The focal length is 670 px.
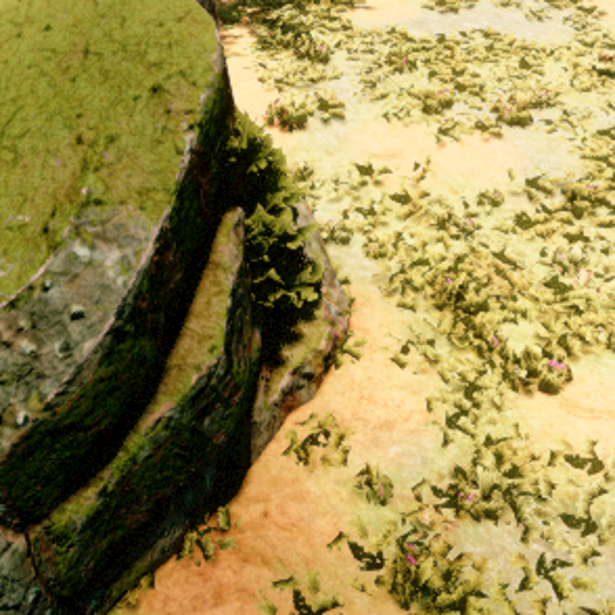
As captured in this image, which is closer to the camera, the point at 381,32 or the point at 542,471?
the point at 542,471

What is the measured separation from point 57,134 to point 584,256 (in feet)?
26.8

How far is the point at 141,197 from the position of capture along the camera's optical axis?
17.7 feet

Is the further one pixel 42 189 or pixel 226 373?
pixel 226 373

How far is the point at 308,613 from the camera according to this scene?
694 centimetres

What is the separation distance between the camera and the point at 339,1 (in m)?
15.5

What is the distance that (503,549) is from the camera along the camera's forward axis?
764 cm

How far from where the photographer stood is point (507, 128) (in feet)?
41.0

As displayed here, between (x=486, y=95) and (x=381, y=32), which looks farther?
(x=381, y=32)

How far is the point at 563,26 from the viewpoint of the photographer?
15820mm

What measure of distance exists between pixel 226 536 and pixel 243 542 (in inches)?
7.4

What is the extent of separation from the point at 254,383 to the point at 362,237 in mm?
3747

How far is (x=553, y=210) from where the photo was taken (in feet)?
37.4

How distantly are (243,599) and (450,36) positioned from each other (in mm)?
12132

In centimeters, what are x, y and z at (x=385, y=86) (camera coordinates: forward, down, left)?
(1288, -422, -138)

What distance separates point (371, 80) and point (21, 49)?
7833 millimetres

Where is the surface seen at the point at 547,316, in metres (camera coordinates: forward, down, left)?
(9.86, 0.05, -3.02)

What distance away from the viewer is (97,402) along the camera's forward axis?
17.4 ft

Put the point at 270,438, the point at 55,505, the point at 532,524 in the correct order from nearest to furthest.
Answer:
1. the point at 55,505
2. the point at 532,524
3. the point at 270,438

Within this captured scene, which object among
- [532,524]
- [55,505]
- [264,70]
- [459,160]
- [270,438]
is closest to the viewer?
[55,505]

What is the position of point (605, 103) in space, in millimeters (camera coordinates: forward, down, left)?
(13611, -3895, -5339)

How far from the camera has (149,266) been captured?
17.5ft

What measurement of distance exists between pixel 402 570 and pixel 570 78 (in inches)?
423
